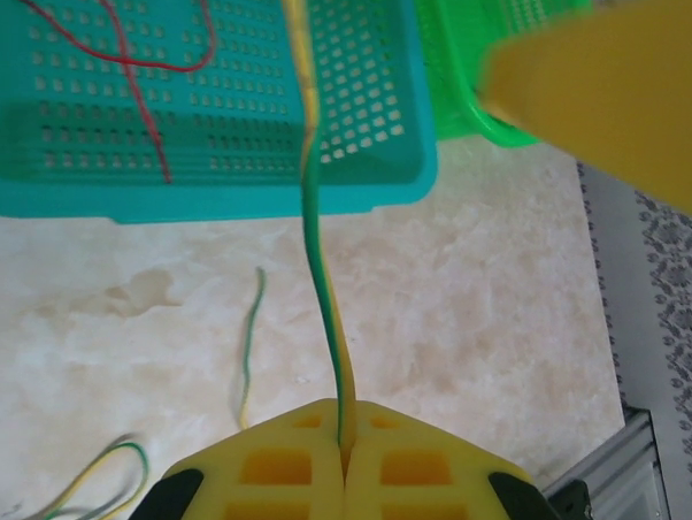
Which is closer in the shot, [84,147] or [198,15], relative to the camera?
[84,147]

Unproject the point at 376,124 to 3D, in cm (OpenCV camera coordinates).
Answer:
(2.2, -9.6, 32.0)

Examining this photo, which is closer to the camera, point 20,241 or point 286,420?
point 286,420

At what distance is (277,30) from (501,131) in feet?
0.649

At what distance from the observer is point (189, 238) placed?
0.302 meters

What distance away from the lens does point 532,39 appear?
0.239ft

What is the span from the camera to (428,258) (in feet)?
1.423

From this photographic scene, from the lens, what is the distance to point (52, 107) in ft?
0.853

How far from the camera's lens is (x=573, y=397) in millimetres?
553

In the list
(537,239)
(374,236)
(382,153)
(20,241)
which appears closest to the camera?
(20,241)

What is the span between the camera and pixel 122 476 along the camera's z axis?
0.261 m

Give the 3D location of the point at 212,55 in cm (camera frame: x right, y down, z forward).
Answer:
(-9.7, -14.8, 32.4)

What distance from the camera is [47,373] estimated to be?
246 mm

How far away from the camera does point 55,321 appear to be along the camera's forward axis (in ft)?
0.824

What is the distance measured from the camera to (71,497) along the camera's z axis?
0.245 meters

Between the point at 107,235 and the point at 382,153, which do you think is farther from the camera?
the point at 382,153

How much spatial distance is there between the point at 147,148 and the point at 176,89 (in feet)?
0.162

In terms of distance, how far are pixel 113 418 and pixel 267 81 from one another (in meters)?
0.258

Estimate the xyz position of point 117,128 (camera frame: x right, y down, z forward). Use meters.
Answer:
(-0.143, -0.083, 0.280)

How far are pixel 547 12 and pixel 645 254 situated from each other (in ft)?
1.206

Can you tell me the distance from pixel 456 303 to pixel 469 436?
12.8cm

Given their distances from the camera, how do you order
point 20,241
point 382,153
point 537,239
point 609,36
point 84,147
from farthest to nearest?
point 537,239 > point 382,153 > point 84,147 > point 20,241 > point 609,36

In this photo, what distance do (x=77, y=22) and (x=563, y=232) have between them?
560 millimetres
